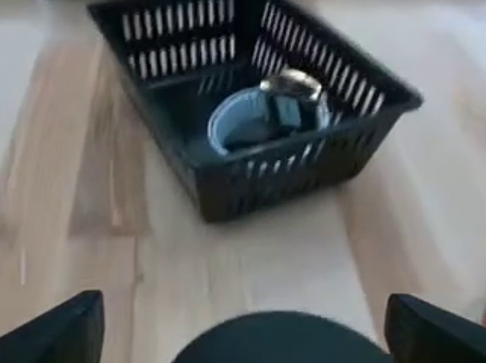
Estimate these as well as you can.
- Could you tell me how far to the left or right the black basket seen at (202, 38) is from the fingers in meters?
- Left by 0.010 m
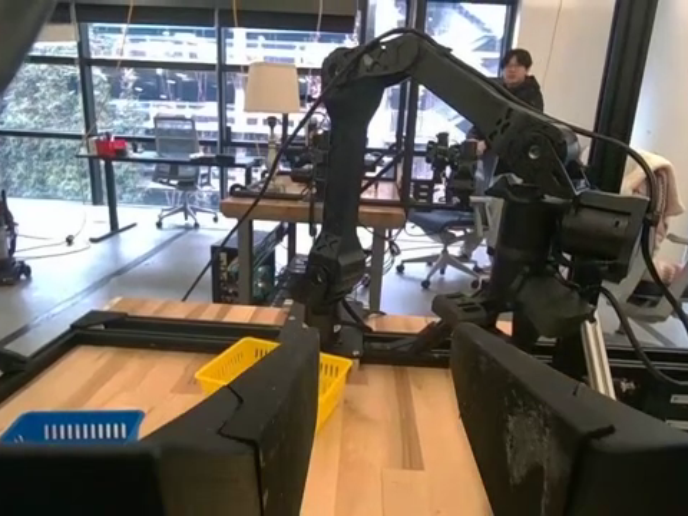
- Could you tell me how far to the left or right the blue tray seen at (73, 427) is from the fingers in meters?
- Left by 0.269 m
